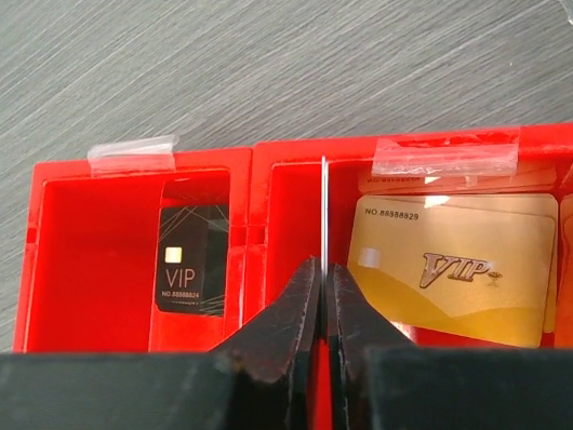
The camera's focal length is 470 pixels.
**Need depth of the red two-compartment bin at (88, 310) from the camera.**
roughly 23.9 cm

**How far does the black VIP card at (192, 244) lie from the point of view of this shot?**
roughly 26.0 cm

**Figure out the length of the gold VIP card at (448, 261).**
roughly 8.5 cm

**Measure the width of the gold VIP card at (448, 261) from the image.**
roughly 5.6 cm

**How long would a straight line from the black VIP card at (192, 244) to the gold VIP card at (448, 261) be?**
roughly 14.0 cm

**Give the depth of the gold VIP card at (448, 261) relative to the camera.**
roughly 20.3 cm

